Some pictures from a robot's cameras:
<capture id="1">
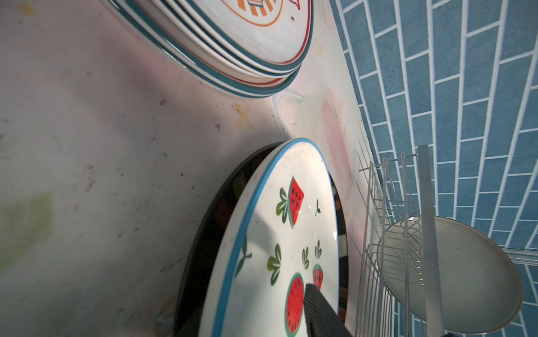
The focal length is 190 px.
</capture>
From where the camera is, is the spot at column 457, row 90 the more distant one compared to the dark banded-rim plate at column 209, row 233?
yes
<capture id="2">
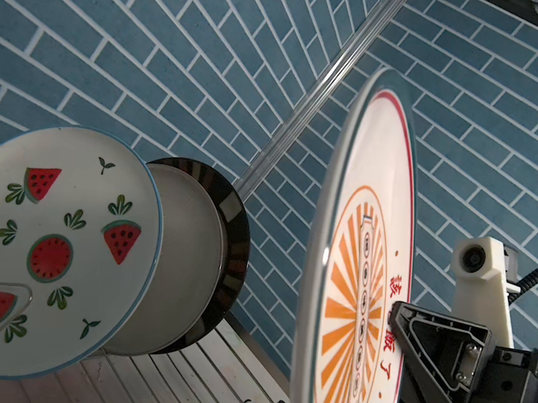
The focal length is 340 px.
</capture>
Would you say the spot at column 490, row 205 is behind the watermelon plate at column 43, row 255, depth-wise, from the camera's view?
yes
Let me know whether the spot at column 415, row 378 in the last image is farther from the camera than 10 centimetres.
yes
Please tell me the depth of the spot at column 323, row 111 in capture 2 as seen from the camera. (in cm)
about 86.6 centimetres
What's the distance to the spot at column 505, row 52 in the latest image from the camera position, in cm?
about 72.3 centimetres
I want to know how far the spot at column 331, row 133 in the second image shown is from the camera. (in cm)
about 84.2 centimetres
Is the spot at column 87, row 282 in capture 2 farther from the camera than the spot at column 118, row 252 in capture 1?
yes
